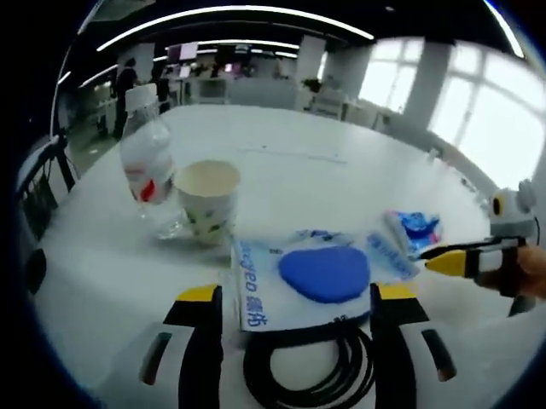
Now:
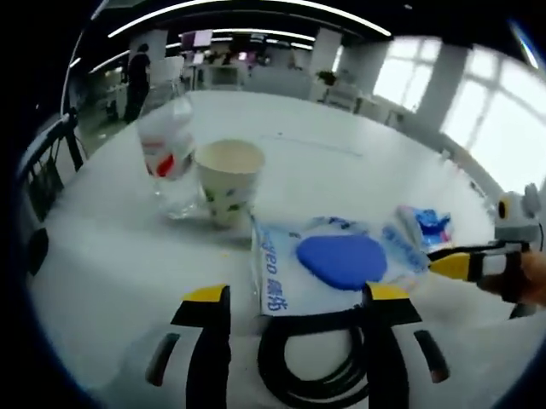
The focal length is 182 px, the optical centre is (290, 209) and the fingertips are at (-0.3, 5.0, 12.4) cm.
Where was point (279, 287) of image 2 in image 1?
[259, 304]
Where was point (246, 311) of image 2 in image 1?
[230, 323]
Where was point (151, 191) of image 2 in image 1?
[137, 214]
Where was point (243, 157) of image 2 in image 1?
[220, 178]
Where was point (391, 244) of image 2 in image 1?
[376, 253]
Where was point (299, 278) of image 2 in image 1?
[279, 294]
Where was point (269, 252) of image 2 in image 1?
[248, 271]
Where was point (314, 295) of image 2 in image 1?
[295, 310]
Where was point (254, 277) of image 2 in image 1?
[234, 295]
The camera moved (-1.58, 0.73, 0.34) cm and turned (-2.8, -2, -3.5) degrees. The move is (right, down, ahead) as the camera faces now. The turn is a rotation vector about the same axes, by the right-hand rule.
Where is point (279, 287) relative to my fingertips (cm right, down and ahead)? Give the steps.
In image 1: (259, 304)
Lens distortion: too large to triangulate
Depth by eye ~ 13.3 cm
Right of the camera ~ -0.8 cm
Down from the camera ~ 6.1 cm
From the fingertips = (right, down, depth) - fingertips = (-0.8, 6.1, 13.3) - (-0.3, 5.0, 12.4) = (-0.5, 1.1, 0.9) cm
If I closed now, would that point be between the fingertips? maybe
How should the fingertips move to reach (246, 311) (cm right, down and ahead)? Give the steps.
In image 1: (230, 323)
Lens distortion: too large to triangulate
Depth by eye ~ 14.1 cm
Right of the camera ~ -4.0 cm
Down from the camera ~ 9.1 cm
From the fingertips = (right, down, depth) - fingertips = (-4.0, 9.1, 14.1) - (-0.3, 5.0, 12.4) = (-3.7, 4.1, 1.7) cm
If I closed now, would that point be between the fingertips? no
